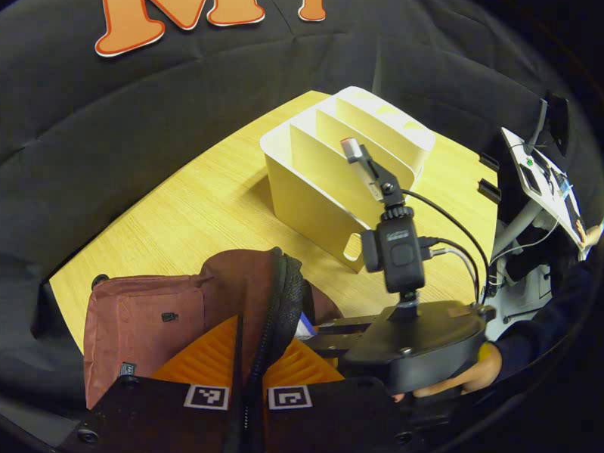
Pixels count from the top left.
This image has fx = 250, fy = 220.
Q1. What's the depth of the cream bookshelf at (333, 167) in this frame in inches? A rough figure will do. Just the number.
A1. 16

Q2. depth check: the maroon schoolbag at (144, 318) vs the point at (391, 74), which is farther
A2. point at (391, 74)

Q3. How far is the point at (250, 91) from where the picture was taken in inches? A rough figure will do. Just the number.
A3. 21

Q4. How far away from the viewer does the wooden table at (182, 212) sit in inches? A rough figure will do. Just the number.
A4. 19

